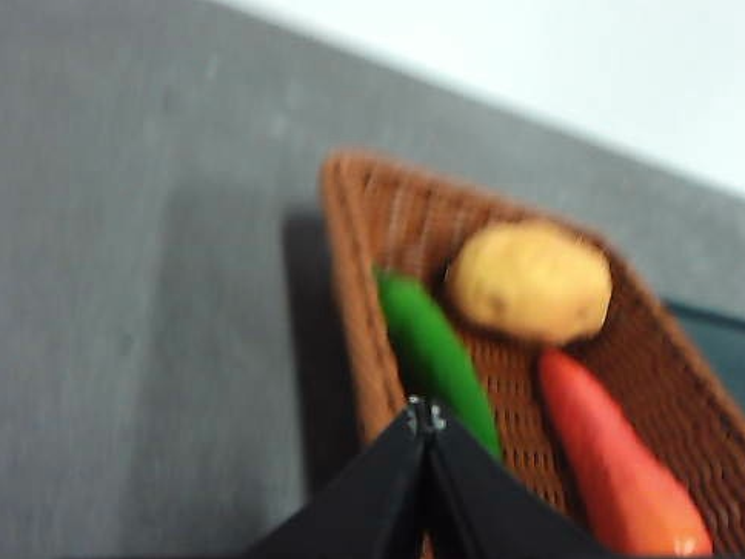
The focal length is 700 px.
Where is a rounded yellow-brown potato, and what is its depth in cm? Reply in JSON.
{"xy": [530, 284], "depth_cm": 34.6}
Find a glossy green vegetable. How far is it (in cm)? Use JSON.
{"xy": [437, 359], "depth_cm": 29.4}
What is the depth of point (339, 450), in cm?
28.3
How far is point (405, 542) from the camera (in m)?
0.102
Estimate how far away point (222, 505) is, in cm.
23.9
